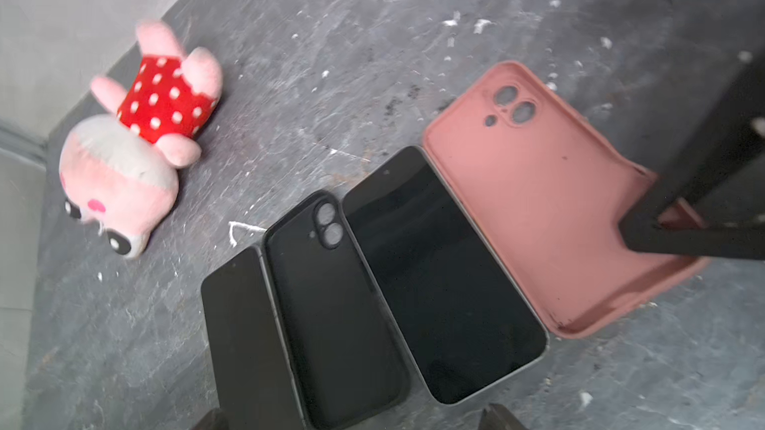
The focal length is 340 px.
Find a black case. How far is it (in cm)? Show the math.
Pixel: (349, 362)
Edge pixels: (288, 213), (366, 417)
Apparent span = √((366 − 288)² + (417 − 213)²) = 218 px
Real span ≈ 15.4 cm
Distance from the camera = focal length × real span ÷ apparent span = 340 × 15.4 ÷ 218 = 24.0 cm
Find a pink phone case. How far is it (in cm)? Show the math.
Pixel: (545, 186)
Edge pixels: (480, 79), (638, 305)
Apparent span = √((638 − 480)² + (305 − 79)²) = 276 px
Real span ≈ 15.8 cm
Distance from the camera = focal length × real span ÷ apparent span = 340 × 15.8 ÷ 276 = 19.5 cm
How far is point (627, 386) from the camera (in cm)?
15.9
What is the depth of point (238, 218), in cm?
30.7
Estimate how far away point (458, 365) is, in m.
0.192
